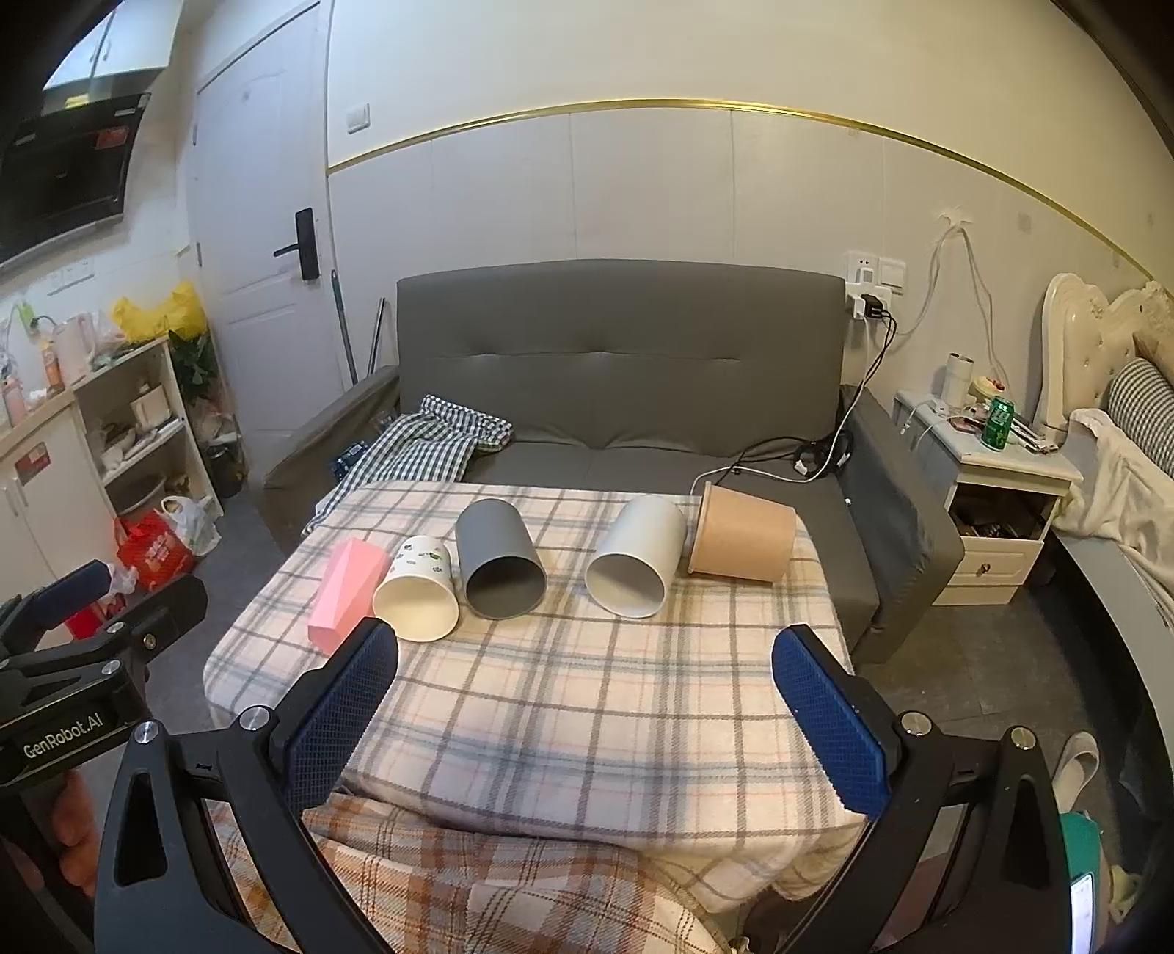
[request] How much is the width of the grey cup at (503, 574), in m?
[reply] 0.065
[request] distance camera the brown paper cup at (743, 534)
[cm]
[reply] 37.3
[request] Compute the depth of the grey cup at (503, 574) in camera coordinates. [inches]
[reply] 16.0
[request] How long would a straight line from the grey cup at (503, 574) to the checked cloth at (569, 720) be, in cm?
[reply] 15.6
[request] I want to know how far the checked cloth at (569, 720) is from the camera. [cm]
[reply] 29.6
